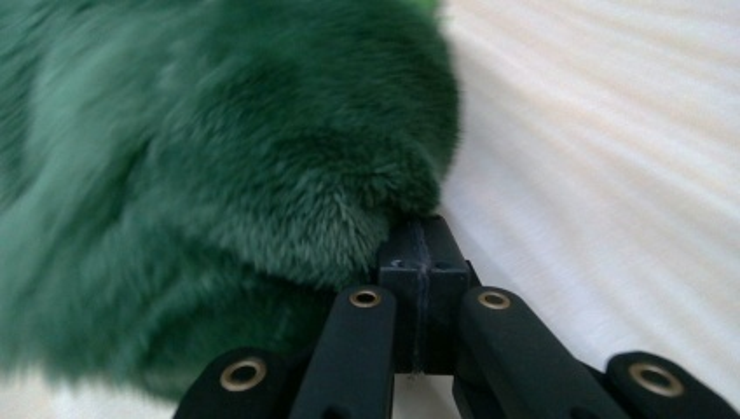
Q1. From where the camera is, is the spot at column 664, row 89 the more distant one compared to the spot at column 175, row 370?
A1. yes

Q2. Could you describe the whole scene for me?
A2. A soft, dark green furry item fills much of the left side, resting on a pale, whitish surface with faint streaks. At the bottom, a black gripper with brass-coloured pivots has its closed jaws up against the fur, perhaps pinching a bit of it. A small patch of brighter green peeks out at the top.

Q3. How far back from the lens is the plush located at column 219, row 175? No need to be exact.
A3. 7 centimetres

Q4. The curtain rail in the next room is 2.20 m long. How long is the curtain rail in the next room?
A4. The curtain rail is 2.20 m long.

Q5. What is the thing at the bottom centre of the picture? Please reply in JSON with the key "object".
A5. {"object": "black robot gripper"}

Q6. Do you think the spot at column 716, row 238 or the spot at column 428, row 370 is closer to the camera?
A6. the spot at column 428, row 370

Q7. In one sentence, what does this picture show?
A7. A black mechanical gripper touches a fluffy dark green item lying on a whitish surface.

